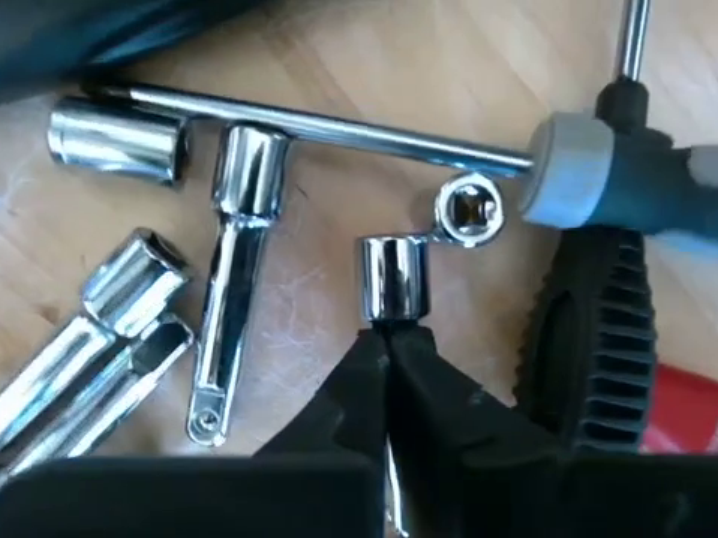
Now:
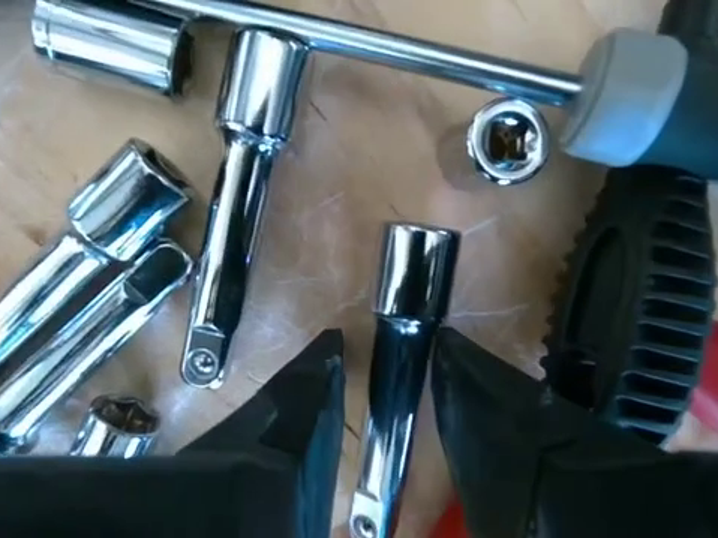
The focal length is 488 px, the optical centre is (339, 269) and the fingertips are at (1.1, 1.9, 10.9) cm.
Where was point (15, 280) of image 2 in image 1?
[31, 358]
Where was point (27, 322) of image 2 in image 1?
[42, 396]
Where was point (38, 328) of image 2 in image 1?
[52, 401]
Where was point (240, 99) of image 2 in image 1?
[233, 186]
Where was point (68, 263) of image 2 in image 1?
[79, 340]
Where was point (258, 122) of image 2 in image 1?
[249, 205]
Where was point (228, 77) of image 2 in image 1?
[221, 166]
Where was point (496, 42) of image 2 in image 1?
[456, 125]
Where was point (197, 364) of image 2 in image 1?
[201, 423]
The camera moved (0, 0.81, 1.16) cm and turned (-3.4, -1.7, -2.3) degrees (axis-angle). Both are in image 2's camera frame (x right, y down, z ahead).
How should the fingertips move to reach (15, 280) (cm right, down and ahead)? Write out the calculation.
Same point in image 1: (31, 358)
Lens distortion: small
Without the rotation = (31, 358) rotated by (3.4, 1.7, 2.3) degrees = (51, 315)
Shift in x = 51 - 15 = 36 px
Pixels from centre = 51 - 339 = -288 px
Depth = (focal length * move right - pixels from centre * move ahead) / shift = (488 * 0 - (-288) * 1.16) / 36 = (0 - (-334.08)) / 36 = 334.08 / 36 = 9.3 cm
Right of the camera = (x - centre x) * depth / focal length = (15 - 339) * 9.3 / 488 = -6.2 cm
Down from the camera = (y - centre y) * depth / focal length = (280 - 269) * 9.3 / 488 = 0.2 cm
Offset = (right, down, depth) - fingertips = (-6.2, 0.2, 9.3) - (1.1, 1.9, 10.9) = (-7.3, -1.7, -1.6) cm
If I closed now, would that point be between the fingertips? no
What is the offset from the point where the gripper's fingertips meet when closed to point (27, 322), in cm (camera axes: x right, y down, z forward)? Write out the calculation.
Same point in image 1: (42, 396)
Lens distortion: small
Without the rotation = (42, 396) rotated by (3.4, 1.7, 2.3) degrees = (61, 352)
Shift in x = 61 - 27 = 34 px
Pixels from centre = 61 - 339 = -278 px
Depth = (focal length * move right - pixels from centre * move ahead) / shift = (488 * 0 - (-278) * 1.16) / 34 = (0 - (-322.48)) / 34 = 322.48 / 34 = 9.5 cm
Right of the camera = (x - centre x) * depth / focal length = (27 - 339) * 9.5 / 488 = -6.1 cm
Down from the camera = (y - centre y) * depth / focal length = (322 - 269) * 9.5 / 488 = 1.0 cm
Offset = (right, down, depth) - fingertips = (-6.1, 1.0, 9.5) - (1.1, 1.9, 10.9) = (-7.2, -0.9, -1.4) cm
If I closed now, would that point be between the fingertips? no
